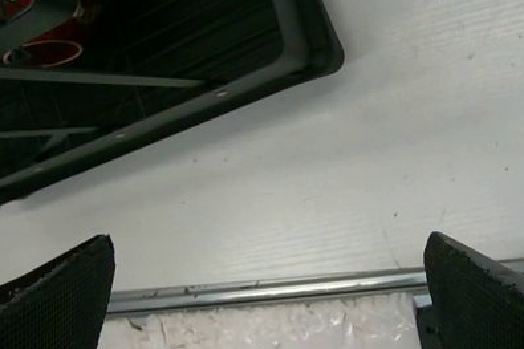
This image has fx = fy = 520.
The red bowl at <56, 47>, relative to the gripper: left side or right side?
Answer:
Left
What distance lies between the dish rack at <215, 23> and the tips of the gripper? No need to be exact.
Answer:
Approx. 30 cm
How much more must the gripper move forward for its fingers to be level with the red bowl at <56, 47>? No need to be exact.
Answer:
Approx. 25 cm
